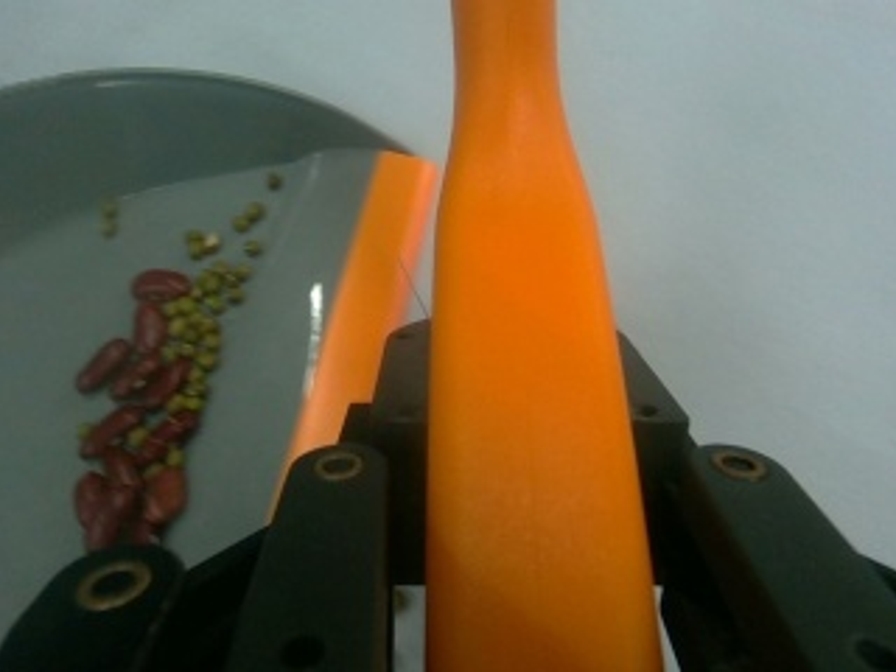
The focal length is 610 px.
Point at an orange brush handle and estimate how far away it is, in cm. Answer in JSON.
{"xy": [541, 597], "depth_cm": 6.3}
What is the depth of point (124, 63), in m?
0.213
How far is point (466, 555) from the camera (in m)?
0.066
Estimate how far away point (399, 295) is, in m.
0.156
